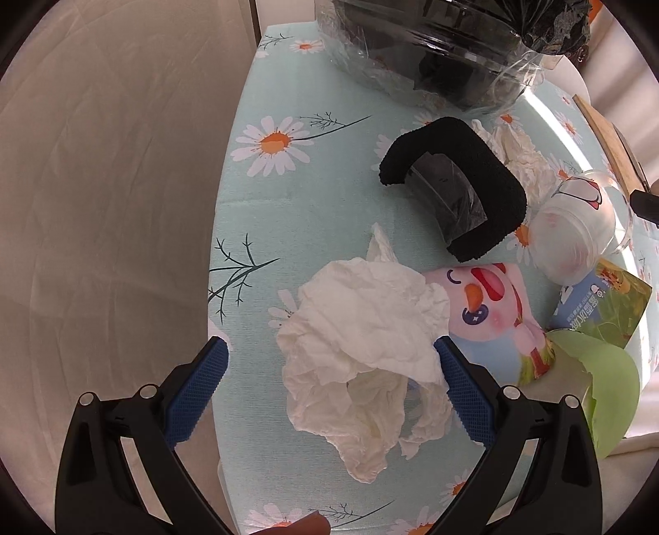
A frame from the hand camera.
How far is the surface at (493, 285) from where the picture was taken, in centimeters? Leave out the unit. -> 12.3
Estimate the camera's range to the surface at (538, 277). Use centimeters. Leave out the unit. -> 15.0
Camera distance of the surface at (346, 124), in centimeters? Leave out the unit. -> 17.5
